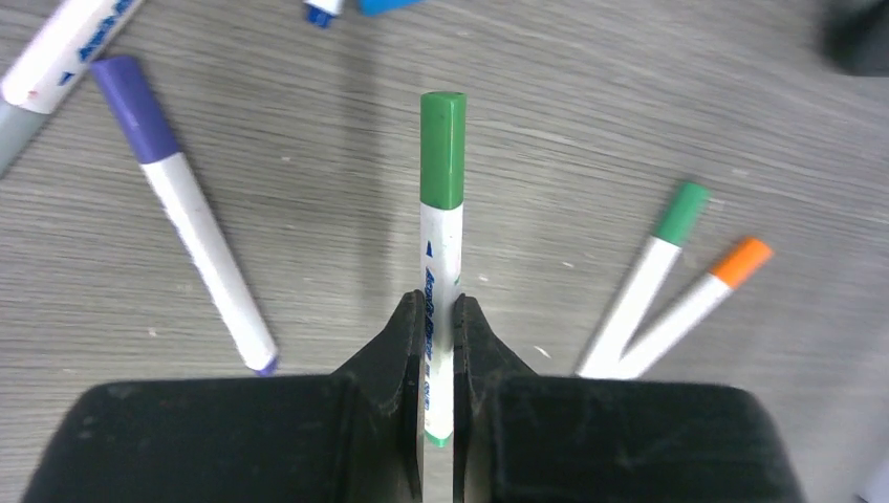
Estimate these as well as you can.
<question>Jaw opening for the green pen cap at (x=442, y=105)? Answer in centimetres.</question>
<answer>1 cm</answer>
<question>Determine the length of the green pen cap at (x=442, y=105). Answer in centimetres.</question>
<answer>3 cm</answer>
<question>I want to know how far the green pen cap at (x=442, y=105) is from the camera. Answer in centimetres.</question>
<answer>11 cm</answer>
